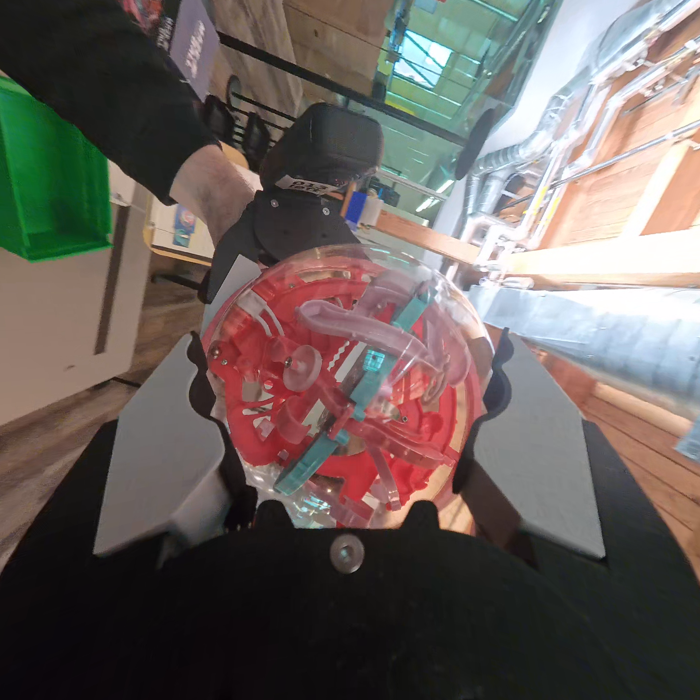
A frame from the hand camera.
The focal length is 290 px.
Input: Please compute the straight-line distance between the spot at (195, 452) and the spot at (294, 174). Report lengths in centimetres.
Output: approx 16.7 cm
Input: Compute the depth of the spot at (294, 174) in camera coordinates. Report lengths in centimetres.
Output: Roughly 17.6 cm from the viewpoint.
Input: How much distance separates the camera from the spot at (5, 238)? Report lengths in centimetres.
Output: 56.8 cm or so.
